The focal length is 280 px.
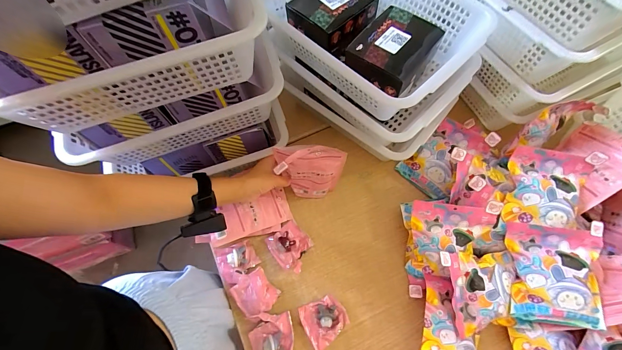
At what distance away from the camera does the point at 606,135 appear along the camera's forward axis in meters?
0.51

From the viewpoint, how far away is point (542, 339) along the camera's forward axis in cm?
46.1

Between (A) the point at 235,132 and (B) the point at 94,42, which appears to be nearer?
(B) the point at 94,42

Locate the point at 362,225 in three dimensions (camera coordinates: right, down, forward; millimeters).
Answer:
(107, 104, 585)

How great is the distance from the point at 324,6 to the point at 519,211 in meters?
0.49

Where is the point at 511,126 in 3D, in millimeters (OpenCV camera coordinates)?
(460, -111, 650)

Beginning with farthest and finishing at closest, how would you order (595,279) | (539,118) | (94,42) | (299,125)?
1. (299,125)
2. (539,118)
3. (595,279)
4. (94,42)

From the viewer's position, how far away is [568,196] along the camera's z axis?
1.551 feet

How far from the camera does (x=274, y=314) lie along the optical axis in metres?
0.51

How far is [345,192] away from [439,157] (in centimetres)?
20.4

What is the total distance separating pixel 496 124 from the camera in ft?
2.11

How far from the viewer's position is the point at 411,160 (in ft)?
2.01

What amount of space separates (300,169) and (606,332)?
1.849 feet

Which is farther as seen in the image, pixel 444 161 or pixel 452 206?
pixel 444 161

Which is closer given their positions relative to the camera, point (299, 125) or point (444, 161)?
point (444, 161)

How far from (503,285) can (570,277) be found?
9.2cm

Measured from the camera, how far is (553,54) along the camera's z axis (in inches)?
17.23

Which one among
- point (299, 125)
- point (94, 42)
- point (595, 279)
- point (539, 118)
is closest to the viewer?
point (94, 42)

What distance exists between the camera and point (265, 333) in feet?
1.63

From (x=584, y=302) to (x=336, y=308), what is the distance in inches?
15.07

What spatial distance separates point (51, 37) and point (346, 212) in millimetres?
507

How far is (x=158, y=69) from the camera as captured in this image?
12.55 inches

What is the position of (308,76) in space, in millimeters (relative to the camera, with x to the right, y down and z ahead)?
(-4, -184, 528)
